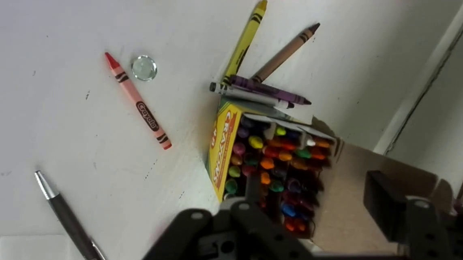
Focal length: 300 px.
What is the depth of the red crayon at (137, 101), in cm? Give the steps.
True span: about 9.2 cm
Endpoints: (105, 52), (169, 148)
Span in the image = sqrt((169 - 105)^2 + (148 - 52)^2) = 115 px
Distance = focal length * true span / span in the image = 300 * 9.2 / 115 = 24.0 cm
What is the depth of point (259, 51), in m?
0.27
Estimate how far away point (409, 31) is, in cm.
31.8
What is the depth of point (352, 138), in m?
0.34
